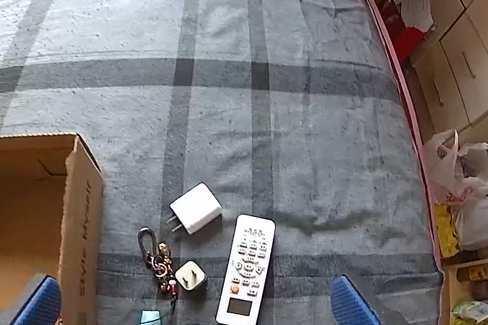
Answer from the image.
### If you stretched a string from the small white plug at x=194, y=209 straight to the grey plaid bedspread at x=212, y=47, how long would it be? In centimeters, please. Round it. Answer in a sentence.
The direct distance between the small white plug at x=194, y=209 and the grey plaid bedspread at x=212, y=47 works out to 27 cm.

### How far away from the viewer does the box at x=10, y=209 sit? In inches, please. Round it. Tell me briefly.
The box at x=10, y=209 sits 16 in from the camera.

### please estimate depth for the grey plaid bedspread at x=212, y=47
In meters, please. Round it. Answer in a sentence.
The grey plaid bedspread at x=212, y=47 has a depth from the camera of 0.50 m.

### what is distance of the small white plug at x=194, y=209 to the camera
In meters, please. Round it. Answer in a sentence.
The small white plug at x=194, y=209 lies at roughly 0.39 m from the camera.

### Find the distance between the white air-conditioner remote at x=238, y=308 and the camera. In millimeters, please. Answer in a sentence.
The camera sees the white air-conditioner remote at x=238, y=308 at a depth of 361 mm.

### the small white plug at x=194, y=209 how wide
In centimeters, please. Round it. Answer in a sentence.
In reality, the small white plug at x=194, y=209 is 5 cm wide.

